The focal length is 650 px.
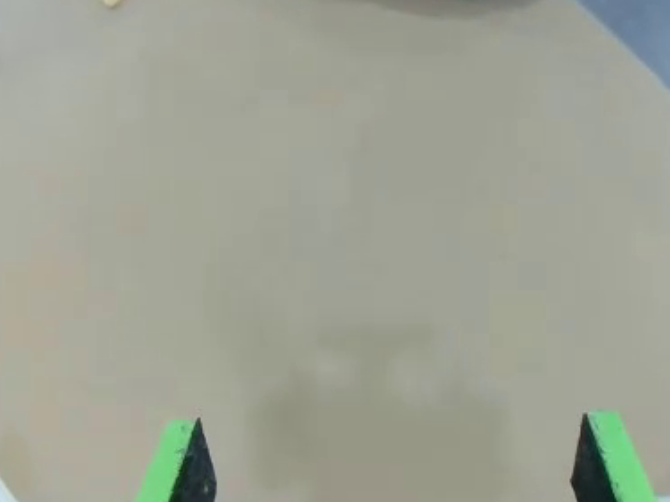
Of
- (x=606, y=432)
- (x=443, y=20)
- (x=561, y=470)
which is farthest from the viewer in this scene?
(x=443, y=20)

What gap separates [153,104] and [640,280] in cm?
39.2

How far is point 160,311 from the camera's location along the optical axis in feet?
1.481

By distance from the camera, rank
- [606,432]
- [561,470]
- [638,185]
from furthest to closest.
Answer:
[638,185]
[561,470]
[606,432]

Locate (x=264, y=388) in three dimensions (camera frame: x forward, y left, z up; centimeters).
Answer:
(43.8, 4.9, -9.3)

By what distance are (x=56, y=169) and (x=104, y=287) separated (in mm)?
105

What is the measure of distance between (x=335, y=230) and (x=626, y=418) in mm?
249

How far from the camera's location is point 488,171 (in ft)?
1.521

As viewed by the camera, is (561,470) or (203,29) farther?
(203,29)

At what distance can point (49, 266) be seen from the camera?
1.513 feet

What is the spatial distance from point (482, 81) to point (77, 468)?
0.418m

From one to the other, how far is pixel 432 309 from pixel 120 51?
320 millimetres

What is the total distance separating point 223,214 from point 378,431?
0.615 ft

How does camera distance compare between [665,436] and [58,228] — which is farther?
[58,228]

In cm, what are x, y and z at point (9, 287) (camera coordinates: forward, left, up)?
(45.9, 25.1, -2.8)

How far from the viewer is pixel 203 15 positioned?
0.499m

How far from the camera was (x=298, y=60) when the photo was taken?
0.486m

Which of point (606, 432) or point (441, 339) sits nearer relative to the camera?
point (606, 432)

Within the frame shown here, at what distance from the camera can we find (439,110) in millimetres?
474

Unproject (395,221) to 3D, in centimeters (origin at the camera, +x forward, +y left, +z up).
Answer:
(45.8, -4.2, 2.1)

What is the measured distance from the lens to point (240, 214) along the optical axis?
1.520 feet

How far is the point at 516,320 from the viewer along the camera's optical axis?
44.0 cm

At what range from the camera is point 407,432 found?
428 millimetres
